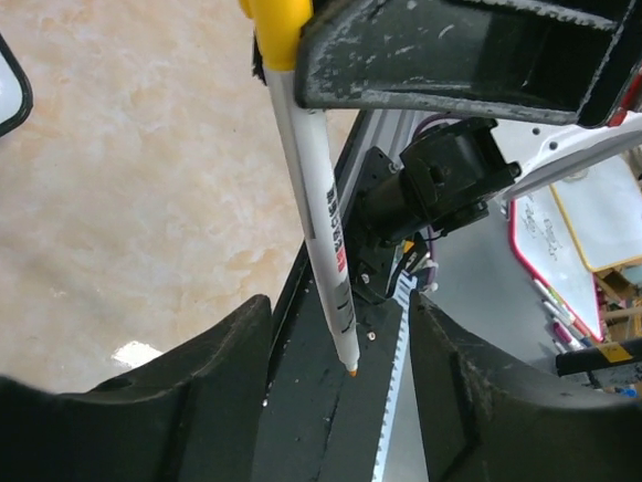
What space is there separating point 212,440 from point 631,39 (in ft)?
0.422

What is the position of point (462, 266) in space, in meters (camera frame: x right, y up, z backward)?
(0.187, -0.034, -0.563)

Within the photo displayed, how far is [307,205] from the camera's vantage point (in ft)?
0.345

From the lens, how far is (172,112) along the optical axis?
0.350 m

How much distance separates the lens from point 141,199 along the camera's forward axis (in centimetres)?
30.4

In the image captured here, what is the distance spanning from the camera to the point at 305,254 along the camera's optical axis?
0.392 m

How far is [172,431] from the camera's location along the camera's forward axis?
69 millimetres

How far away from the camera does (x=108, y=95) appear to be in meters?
0.316

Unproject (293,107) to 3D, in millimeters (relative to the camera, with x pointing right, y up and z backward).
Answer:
(-6, 27, -88)

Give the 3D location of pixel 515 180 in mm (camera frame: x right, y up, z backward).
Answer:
(157, 49, -343)

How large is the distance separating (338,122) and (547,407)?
1.548 feet

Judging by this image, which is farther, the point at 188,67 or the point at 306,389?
the point at 188,67

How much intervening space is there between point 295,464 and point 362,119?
0.398 meters

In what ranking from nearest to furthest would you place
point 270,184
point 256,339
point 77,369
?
point 256,339
point 77,369
point 270,184

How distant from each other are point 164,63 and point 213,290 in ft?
0.642

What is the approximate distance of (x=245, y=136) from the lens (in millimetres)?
394

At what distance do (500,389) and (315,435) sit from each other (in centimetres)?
27.8

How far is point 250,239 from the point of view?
0.354m

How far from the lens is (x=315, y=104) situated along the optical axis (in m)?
0.082

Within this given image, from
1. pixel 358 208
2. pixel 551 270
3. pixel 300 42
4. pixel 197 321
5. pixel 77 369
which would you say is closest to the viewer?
pixel 300 42

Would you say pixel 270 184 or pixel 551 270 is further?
pixel 551 270

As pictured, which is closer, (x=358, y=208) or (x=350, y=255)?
(x=350, y=255)

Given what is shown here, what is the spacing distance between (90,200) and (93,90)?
0.287 feet
